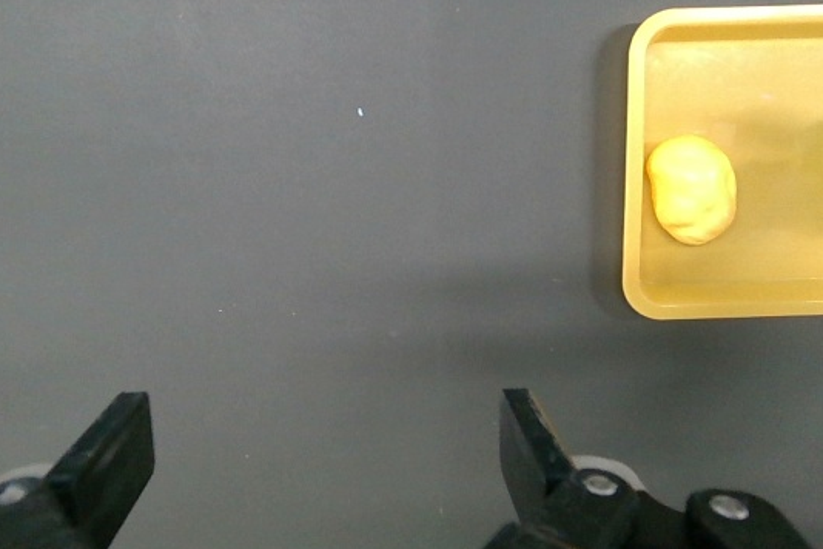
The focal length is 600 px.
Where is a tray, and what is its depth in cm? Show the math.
Location: (755, 80)
Endpoints: (738, 8), (738, 316)
Apparent size = 316 - 8 = 308 px
Physical size ~ 25.9 cm
Distance = focal length * physical size / apparent size = 600 * 25.9 / 308 = 50.5 cm
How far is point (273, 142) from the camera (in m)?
0.526
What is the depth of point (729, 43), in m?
0.510
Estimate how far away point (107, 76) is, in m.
0.519
